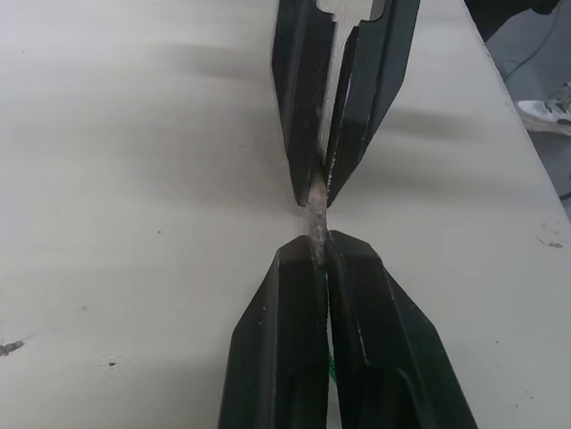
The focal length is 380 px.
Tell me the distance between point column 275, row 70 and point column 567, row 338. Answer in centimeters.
10.6
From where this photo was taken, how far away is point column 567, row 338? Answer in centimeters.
10.3
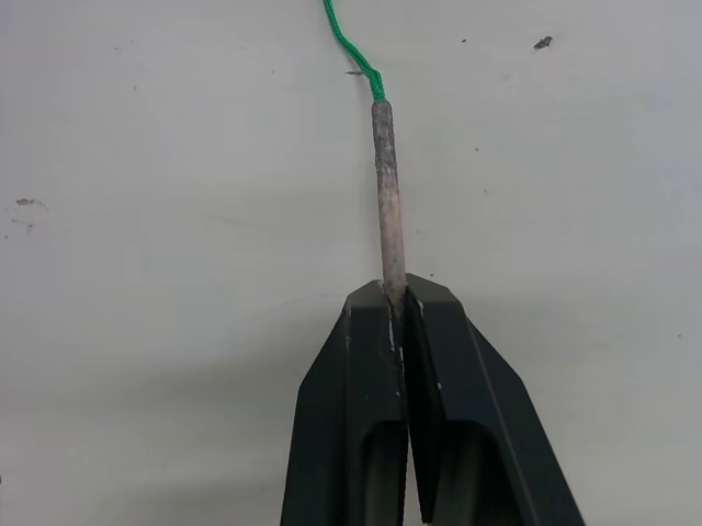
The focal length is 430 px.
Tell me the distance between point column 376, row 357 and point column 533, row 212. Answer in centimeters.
7.5
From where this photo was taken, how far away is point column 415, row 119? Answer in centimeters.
12.2
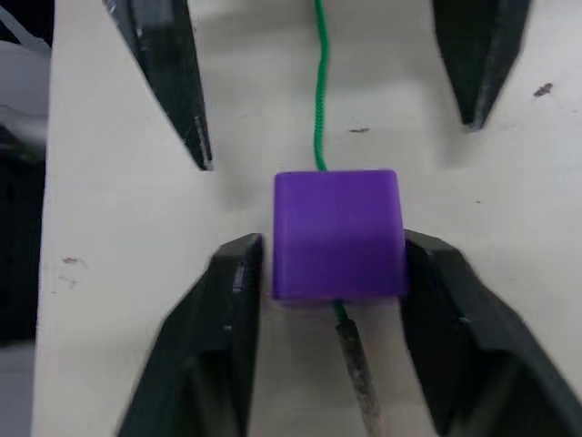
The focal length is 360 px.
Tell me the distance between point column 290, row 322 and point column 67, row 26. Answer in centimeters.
13.5
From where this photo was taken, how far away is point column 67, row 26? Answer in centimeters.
13.2
